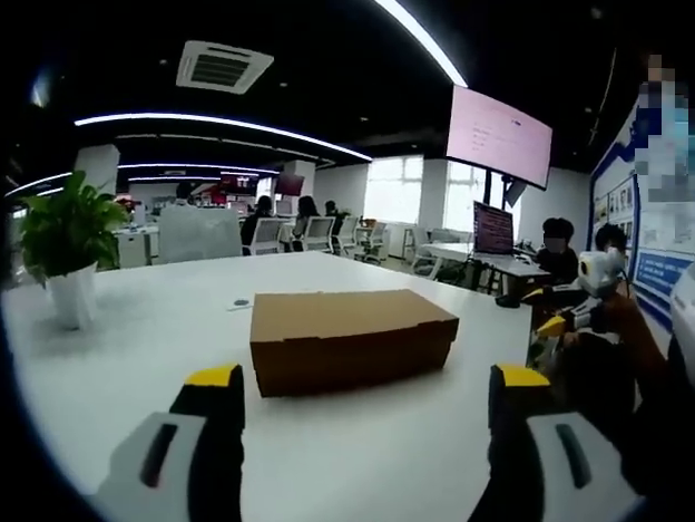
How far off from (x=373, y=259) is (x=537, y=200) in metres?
3.384

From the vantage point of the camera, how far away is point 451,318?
32.6cm

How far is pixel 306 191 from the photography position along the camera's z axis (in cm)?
589.6

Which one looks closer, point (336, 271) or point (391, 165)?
point (336, 271)

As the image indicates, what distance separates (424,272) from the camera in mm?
2767

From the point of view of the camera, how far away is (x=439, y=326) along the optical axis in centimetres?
31.8

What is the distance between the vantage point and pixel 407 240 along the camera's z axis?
16.311 ft

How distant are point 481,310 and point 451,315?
1.228 ft

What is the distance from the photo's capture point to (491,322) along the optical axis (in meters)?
0.524

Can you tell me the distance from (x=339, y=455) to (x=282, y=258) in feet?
3.365

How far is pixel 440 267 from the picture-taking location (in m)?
2.422

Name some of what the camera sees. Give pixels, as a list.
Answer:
- white table (156, 330)

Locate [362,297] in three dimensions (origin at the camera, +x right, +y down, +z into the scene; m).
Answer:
(0.026, 0.063, 0.408)

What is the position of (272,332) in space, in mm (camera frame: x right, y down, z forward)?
(-91, 85, 262)

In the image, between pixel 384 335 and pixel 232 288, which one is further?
pixel 232 288

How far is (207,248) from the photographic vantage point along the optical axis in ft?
3.413

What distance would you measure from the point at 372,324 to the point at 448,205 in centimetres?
477.5

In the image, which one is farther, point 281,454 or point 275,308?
point 275,308
